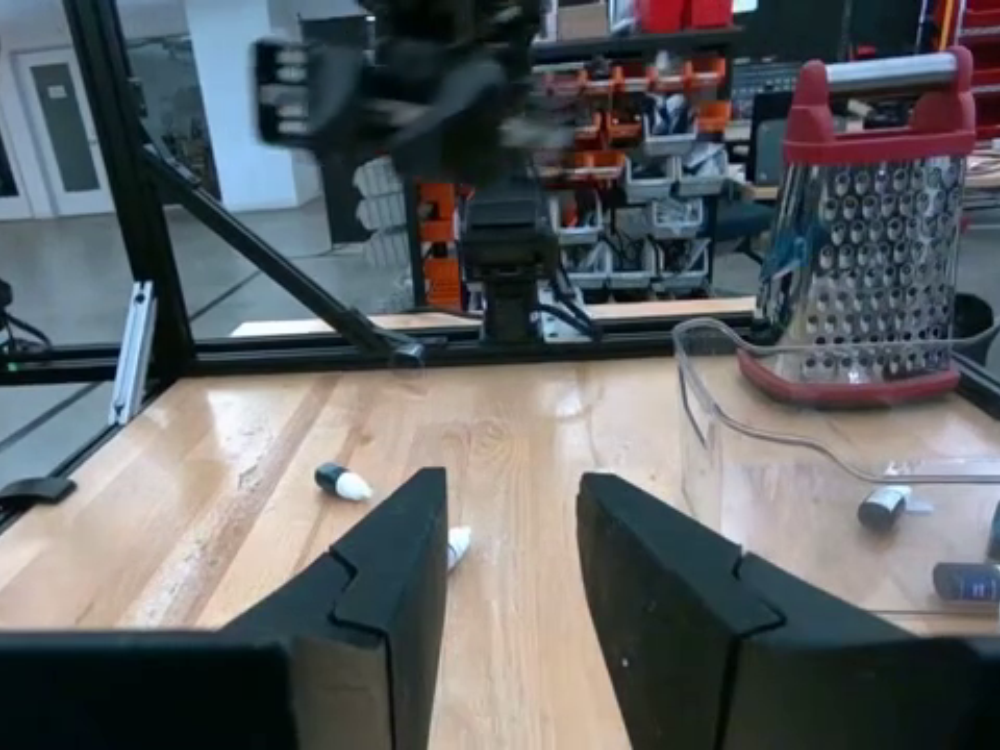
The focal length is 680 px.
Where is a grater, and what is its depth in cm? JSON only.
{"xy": [855, 298], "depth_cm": 52.1}
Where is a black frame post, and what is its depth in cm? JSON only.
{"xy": [171, 321], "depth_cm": 70.8}
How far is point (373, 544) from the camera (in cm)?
7.7
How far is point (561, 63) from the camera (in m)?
2.039
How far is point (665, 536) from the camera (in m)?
0.079
